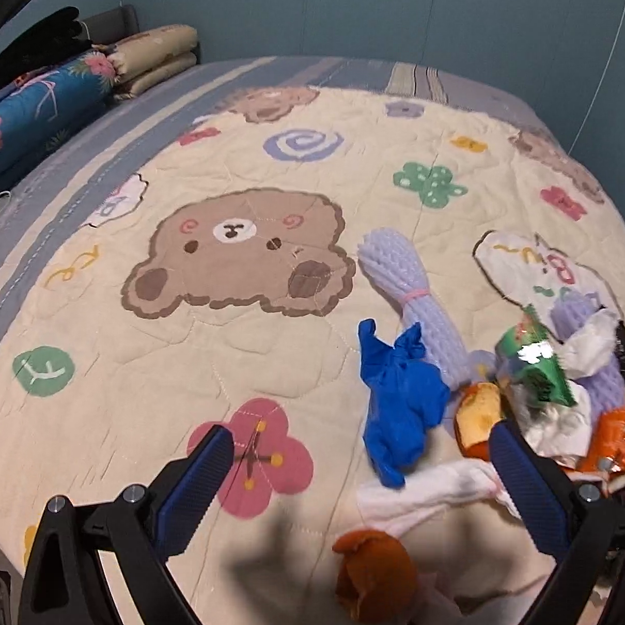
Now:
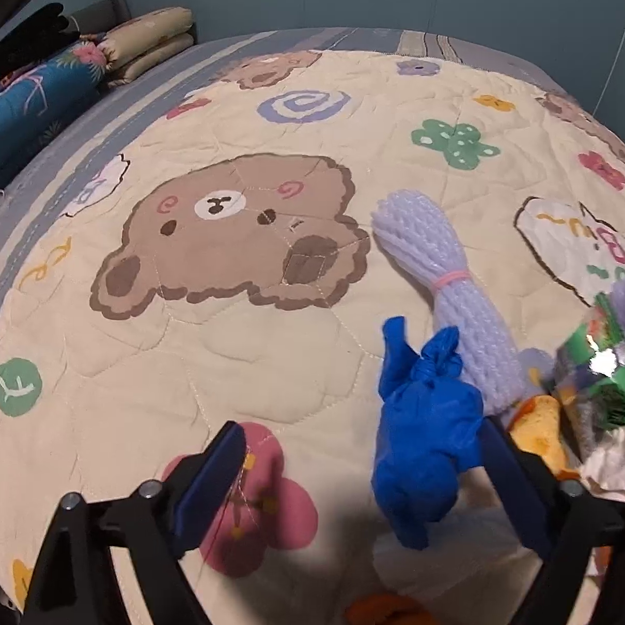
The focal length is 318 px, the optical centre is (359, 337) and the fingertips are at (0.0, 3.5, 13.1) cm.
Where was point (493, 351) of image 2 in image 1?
[445, 345]
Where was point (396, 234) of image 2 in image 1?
[376, 261]
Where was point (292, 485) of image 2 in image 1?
[295, 443]
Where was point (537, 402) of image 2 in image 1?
[480, 387]
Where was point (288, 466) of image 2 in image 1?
[292, 430]
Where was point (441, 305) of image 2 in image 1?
[408, 312]
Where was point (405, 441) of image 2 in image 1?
[388, 407]
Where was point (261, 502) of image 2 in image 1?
[270, 457]
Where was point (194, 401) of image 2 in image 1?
[217, 382]
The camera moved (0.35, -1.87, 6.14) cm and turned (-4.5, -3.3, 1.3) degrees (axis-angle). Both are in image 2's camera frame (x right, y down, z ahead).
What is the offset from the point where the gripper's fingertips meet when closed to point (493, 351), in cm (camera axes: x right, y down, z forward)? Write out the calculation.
In image 1: (445, 345)
Lens distortion: small
Without the rotation = (445, 345) rotated by (4.5, 3.3, -1.3) degrees = (465, 318)
Disparity in y = 318 - 351 = -33 px
Pixels from centre = 318 - 337 = -19 px
Depth = (focal length * move down - pixels from centre * move ahead) / disparity = (318 * (-1.87) - (-19) * 6.14) / (-33) = (-594.66 - (-116.66)) / (-33) = -478 / (-33) = 14.5 cm
Right of the camera ≈ 6.5 cm
Down from the camera ≈ 0.7 cm
Offset = (right, down, depth) - fingertips = (6.5, 0.7, 14.5) - (0.0, 3.5, 13.1) = (6.5, -2.8, 1.4) cm
Between the fingers? no
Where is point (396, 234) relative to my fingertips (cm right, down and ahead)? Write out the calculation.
In image 1: (376, 261)
Lens distortion: small
Without the rotation = (376, 261) rotated by (4.5, 3.3, -1.3) degrees = (393, 233)
Disparity in x = 393 - 396 = -3 px, too small to triangulate
Depth ≈ 19.0 cm
Right of the camera ≈ 2.3 cm
Down from the camera ≈ -6.4 cm
Offset = (right, down, depth) - fingertips = (2.3, -6.4, 19.0) - (0.0, 3.5, 13.1) = (2.3, -9.9, 5.9) cm
Between the fingers? no
